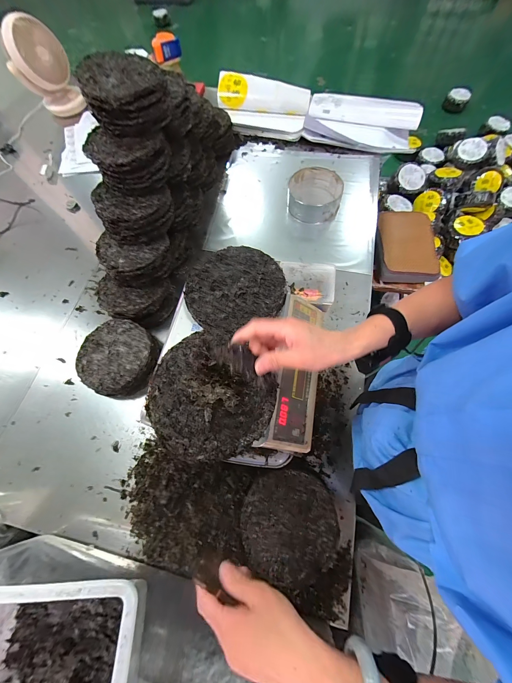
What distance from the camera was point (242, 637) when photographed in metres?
0.271

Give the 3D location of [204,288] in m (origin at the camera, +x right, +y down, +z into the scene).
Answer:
(-0.104, -0.113, 0.515)

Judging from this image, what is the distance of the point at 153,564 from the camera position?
0.629 m

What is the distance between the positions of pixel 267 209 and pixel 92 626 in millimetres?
1222

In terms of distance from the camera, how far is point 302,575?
529mm

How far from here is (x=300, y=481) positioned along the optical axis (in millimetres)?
570

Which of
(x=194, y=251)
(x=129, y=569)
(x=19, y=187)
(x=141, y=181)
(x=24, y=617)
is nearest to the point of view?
(x=24, y=617)

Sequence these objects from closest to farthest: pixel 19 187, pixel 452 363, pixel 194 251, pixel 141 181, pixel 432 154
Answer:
pixel 452 363
pixel 141 181
pixel 194 251
pixel 19 187
pixel 432 154

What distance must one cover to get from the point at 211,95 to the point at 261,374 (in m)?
1.621

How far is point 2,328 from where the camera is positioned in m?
0.894

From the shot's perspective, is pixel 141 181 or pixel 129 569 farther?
pixel 141 181

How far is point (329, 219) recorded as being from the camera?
3.092 feet

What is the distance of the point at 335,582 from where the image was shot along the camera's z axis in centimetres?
58.7

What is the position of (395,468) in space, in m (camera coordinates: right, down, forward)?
(0.201, 0.179, 0.352)

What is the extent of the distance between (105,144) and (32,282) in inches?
23.26

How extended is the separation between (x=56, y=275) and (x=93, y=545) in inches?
33.93

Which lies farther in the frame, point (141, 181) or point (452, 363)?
point (141, 181)

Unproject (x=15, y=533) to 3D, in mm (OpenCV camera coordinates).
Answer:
(-607, 485, 696)

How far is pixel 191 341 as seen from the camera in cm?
44.6

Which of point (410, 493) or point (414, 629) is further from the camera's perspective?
point (414, 629)

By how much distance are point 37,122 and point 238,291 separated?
67.22 inches

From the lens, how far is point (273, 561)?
54.2cm

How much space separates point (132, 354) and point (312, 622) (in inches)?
29.96
